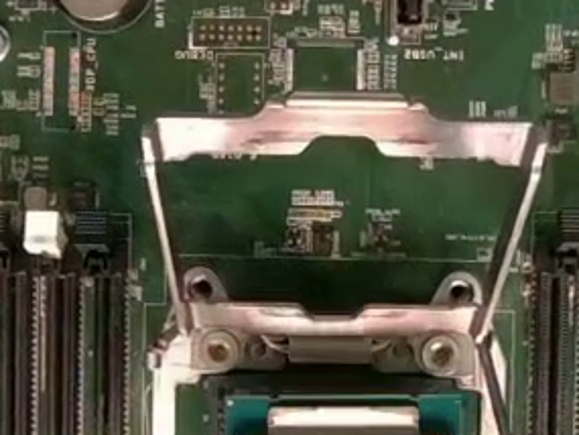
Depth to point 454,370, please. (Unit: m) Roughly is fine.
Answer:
0.17
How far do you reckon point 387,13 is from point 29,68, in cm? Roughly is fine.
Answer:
8
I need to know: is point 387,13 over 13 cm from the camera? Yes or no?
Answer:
yes
